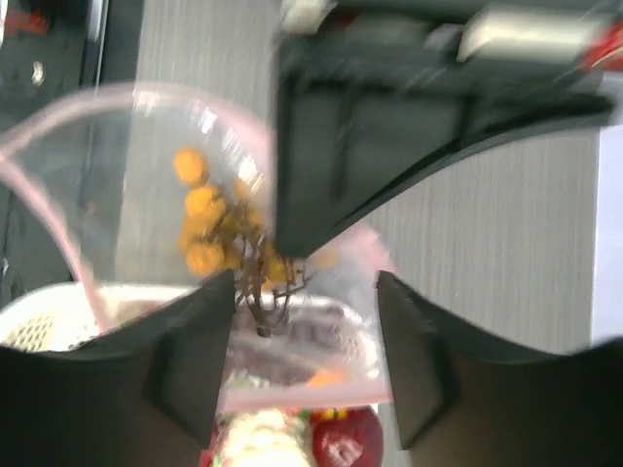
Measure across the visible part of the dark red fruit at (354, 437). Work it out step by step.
True size ≈ 6.6 cm
Edges: (313, 437), (382, 437)
Size in the image = 382 − 313 = 69 px
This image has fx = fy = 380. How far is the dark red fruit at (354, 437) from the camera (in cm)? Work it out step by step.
Depth = focal length × true size ÷ size in the image = 380 × 6.6 ÷ 69 = 36.3 cm
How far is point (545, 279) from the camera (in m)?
0.581
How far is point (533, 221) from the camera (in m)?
0.578
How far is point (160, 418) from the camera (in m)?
0.073
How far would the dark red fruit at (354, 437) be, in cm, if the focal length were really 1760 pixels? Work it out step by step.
Depth = focal length × true size ÷ size in the image = 1760 × 6.6 ÷ 69 = 168.3 cm
